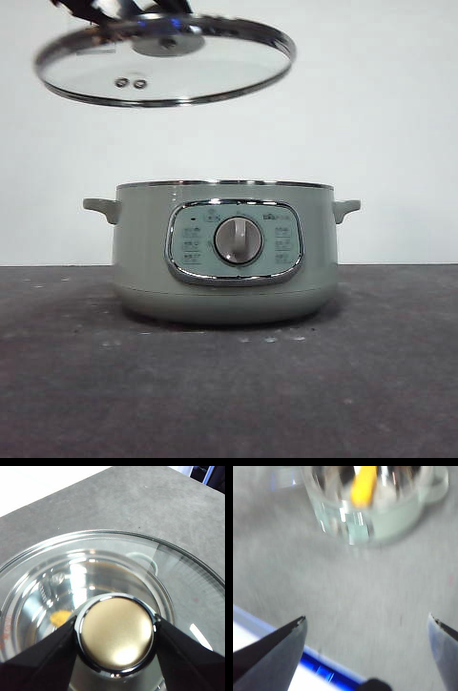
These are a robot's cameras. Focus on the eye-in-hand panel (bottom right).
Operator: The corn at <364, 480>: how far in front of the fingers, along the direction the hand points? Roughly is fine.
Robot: 15 inches along the approach axis.
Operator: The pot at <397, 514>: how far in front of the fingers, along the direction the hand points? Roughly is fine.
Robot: 12 inches along the approach axis.
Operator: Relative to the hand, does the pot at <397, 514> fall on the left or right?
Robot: Pretty sure it's right.
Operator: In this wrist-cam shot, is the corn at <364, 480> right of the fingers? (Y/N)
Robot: N
